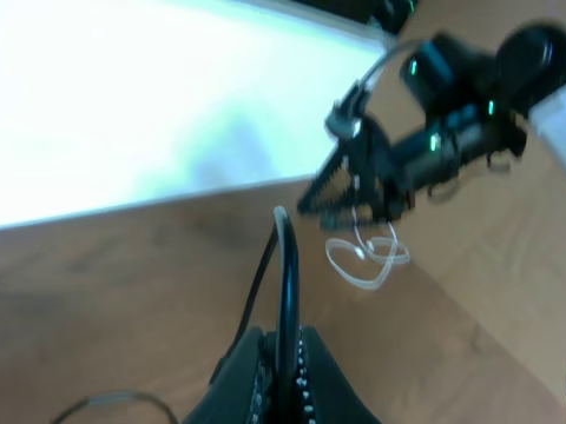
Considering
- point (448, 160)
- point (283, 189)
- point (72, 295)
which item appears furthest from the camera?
point (283, 189)

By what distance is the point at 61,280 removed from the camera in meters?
0.518

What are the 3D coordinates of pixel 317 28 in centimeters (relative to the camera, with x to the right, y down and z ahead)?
(6.2, -32.7, 68.1)

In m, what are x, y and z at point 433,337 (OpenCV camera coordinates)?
(0.294, 0.246, 0.747)

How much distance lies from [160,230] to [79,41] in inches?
12.63

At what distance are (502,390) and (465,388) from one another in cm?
9.7

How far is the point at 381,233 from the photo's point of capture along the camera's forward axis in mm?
968

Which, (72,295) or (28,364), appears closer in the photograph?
(28,364)

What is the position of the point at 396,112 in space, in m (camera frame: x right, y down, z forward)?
(0.263, -0.230, 0.885)

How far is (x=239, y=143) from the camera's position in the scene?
29.79 inches

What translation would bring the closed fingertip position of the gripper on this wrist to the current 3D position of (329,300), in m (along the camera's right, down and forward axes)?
(0.087, 0.130, 0.612)

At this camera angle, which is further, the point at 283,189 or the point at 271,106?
the point at 283,189

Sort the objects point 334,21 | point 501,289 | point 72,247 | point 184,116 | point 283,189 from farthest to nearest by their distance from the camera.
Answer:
point 283,189
point 501,289
point 334,21
point 184,116
point 72,247

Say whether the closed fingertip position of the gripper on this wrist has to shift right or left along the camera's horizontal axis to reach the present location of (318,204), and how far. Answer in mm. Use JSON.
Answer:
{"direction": "right", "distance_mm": 36}

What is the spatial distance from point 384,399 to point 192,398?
0.985 ft

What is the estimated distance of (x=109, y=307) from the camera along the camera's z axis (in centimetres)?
51.8

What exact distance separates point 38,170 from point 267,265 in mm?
391

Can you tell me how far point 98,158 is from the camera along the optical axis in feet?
1.869

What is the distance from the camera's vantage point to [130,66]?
505 millimetres

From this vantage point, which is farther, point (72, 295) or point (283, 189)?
point (283, 189)

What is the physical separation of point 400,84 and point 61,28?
2.242ft

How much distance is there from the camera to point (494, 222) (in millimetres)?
782

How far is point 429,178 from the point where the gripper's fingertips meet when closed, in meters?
0.305

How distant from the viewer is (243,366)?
7.1 centimetres

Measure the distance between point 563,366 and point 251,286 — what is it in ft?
2.078

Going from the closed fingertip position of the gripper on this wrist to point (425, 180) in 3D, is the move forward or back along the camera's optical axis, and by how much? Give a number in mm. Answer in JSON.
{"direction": "forward", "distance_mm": 264}

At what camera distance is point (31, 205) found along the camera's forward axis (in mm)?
549
